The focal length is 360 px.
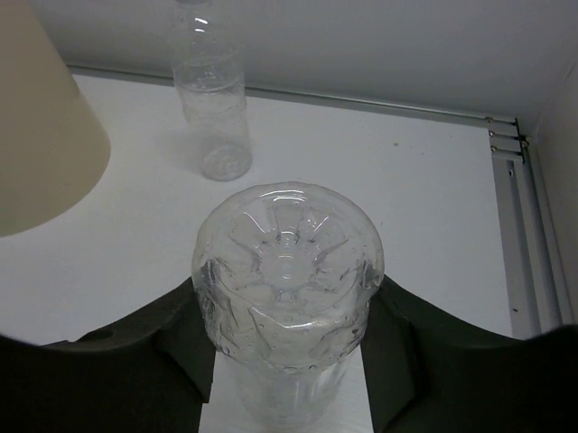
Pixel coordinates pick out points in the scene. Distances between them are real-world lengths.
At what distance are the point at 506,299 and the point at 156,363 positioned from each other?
32.8 centimetres

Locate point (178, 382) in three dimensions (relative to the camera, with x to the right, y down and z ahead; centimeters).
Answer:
(-2.9, 4.0, 8.7)

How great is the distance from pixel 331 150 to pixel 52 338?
13.45 inches

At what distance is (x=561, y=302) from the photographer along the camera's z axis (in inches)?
12.98

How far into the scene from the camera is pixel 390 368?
9.3cm

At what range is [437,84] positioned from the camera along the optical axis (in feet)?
1.639

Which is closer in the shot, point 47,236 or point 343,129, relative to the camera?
point 47,236

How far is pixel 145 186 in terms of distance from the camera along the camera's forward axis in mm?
405

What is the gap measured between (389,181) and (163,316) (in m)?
0.349

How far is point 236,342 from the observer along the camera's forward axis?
11.5cm

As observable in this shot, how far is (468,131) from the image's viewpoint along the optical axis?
0.450m

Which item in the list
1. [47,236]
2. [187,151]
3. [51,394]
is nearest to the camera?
[51,394]

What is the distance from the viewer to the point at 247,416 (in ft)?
0.875

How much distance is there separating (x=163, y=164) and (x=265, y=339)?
1.188ft

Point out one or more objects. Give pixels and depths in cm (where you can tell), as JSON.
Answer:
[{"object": "bin", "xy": [35, 135], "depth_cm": 32.7}, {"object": "bench", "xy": [406, 180], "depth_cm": 40.2}, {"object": "tall clear bottle", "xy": [212, 108]}]

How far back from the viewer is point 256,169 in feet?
1.368

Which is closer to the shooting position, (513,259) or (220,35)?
(220,35)

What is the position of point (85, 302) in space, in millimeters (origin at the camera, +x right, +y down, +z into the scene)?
(-193, 75, 322)
